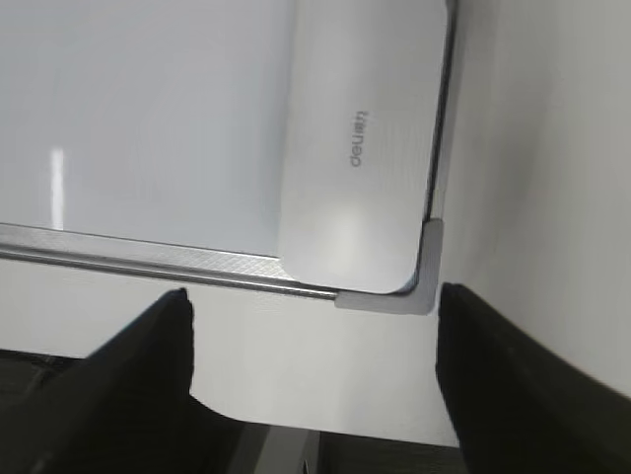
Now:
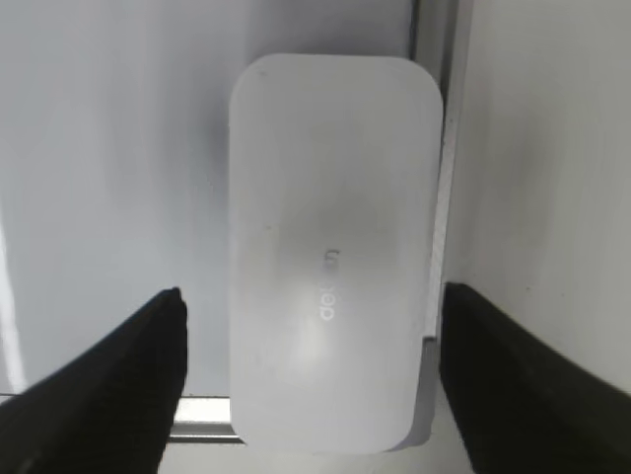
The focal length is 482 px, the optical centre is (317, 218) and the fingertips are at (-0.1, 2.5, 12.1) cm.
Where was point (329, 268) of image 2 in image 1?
[358, 126]
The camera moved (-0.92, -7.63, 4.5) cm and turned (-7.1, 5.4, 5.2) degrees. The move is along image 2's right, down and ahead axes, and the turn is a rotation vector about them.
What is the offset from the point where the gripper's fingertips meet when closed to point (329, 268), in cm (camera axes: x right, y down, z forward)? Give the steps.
Match in image 1: (358, 126)
Lens distortion: small
With the camera's turn undone = (358, 126) rotated by (7.1, -5.4, -5.2) degrees = (302, 61)
Shift in y = 61 - 268 = -207 px
Pixels from centre = 61 - 218 = -157 px
Depth = (focal length * move down - pixels from centre * move ahead) / shift = (482 * (-7.63) - (-157) * 4.5) / (-207) = (-3677.66 - (-706.5)) / (-207) = -2971.16 / (-207) = 14.4 cm
Right of the camera = (x - centre x) * depth / focal length = (329 - 317) * 14.4 / 482 = 0.4 cm
Down from the camera = (y - centre y) * depth / focal length = (268 - 218) * 14.4 / 482 = 1.5 cm
Offset = (right, down, depth) - fingertips = (0.4, 1.5, 14.4) - (-0.1, 2.5, 12.1) = (0.5, -1.0, 2.3) cm
Between the fingers? no
